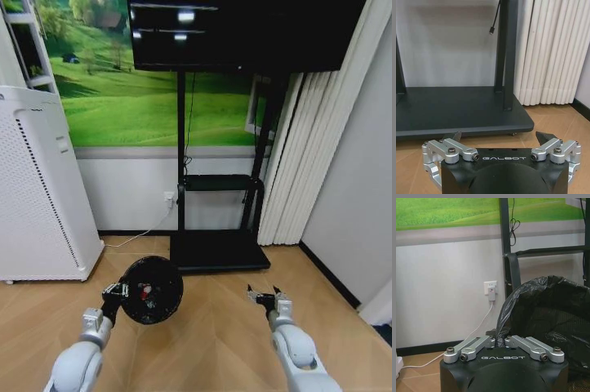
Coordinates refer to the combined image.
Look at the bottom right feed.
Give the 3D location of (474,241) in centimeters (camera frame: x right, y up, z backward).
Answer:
(-11.2, 32.2, -96.3)

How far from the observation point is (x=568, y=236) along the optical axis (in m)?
1.04

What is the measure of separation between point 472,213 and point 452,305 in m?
0.56

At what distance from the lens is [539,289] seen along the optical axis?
0.22 meters

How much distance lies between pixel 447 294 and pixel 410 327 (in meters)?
0.32

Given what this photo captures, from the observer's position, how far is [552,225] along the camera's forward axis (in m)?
1.01

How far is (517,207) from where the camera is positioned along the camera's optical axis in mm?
966

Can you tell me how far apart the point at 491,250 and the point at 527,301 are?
819 millimetres

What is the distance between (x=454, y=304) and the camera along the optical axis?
3.317 ft

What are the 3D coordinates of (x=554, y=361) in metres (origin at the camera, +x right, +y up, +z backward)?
(0.044, -0.048, -0.115)

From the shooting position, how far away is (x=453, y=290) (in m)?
0.99

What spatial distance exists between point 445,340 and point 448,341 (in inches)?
0.86

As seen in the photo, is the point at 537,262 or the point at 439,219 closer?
the point at 439,219

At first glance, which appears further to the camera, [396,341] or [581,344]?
[396,341]

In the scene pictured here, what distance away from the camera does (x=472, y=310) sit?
1.03 meters

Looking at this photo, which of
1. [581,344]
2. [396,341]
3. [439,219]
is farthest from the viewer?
[396,341]

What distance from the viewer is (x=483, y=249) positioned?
0.98 meters
